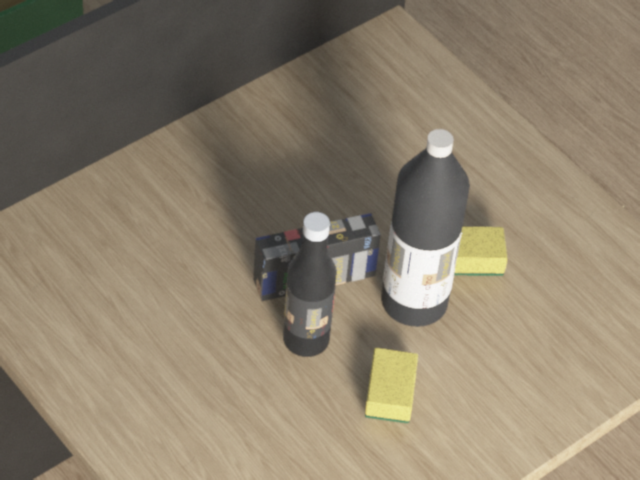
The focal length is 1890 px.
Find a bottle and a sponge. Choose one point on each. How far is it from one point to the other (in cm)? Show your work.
Bottle: at (425, 234), depth ~ 228.8 cm
Sponge: at (481, 252), depth ~ 246.9 cm
Difference in the image plane ~ 8.6 cm
Depth difference = 246.9 - 228.8 = 18.1 cm
Distance = sqrt(difference in the image plane**2 + depth difference**2) = sqrt(8.6**2 + 18.1**2) = 20.0 cm
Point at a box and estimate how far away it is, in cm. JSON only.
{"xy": [344, 247], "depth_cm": 241.0}
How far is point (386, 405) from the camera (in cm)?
231.3
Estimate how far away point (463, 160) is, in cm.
261.9
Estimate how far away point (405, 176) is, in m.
2.264
